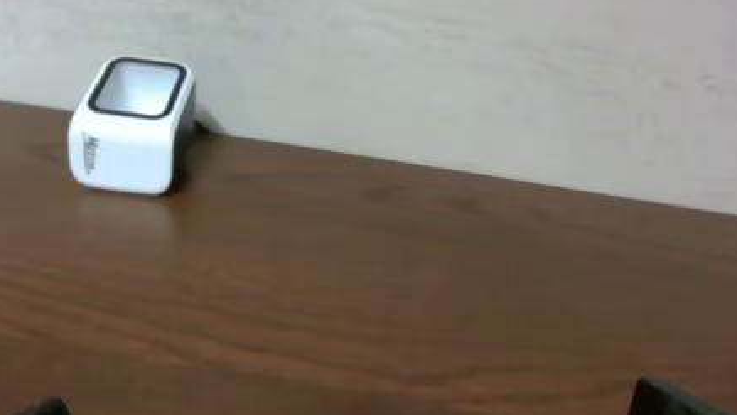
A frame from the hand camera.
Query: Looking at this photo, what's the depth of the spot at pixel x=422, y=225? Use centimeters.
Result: Close to 50.4 centimeters.
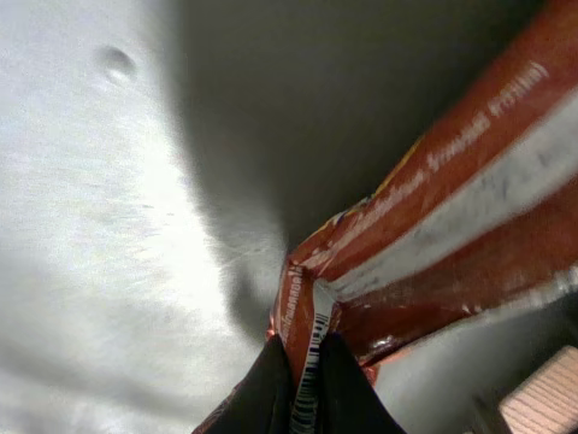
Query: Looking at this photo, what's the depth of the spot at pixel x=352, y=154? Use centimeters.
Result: Close to 8.2 centimeters.
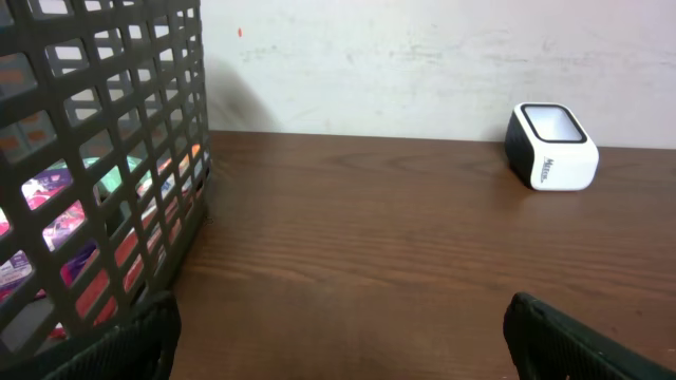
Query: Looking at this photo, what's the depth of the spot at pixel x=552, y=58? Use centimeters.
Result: Close to 53.5 centimeters.
